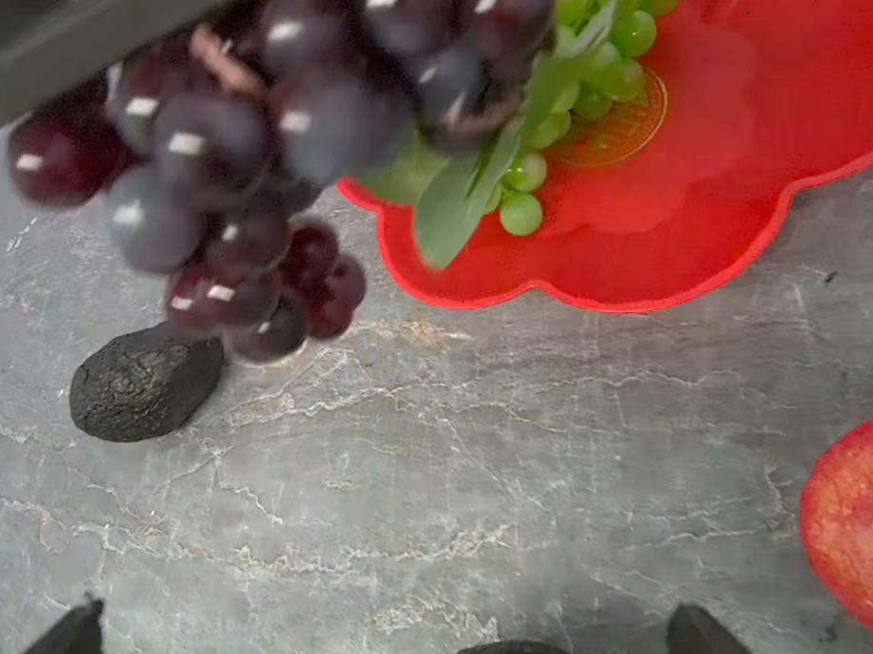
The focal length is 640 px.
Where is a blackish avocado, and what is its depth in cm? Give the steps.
Pixel: (147, 379)
Edge pixels: (133, 333), (163, 435)
Span in pixels = √((163 - 133)² + (435 - 333)²) = 106 px
Physical span ≈ 5.4 cm
Depth = focal length · physical span / span in pixels = 640 · 5.4 / 106 = 32.6 cm
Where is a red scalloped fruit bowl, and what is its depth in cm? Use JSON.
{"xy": [803, 61], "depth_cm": 26.4}
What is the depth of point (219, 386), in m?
0.364
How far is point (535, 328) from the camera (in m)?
0.286
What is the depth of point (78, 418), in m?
0.345
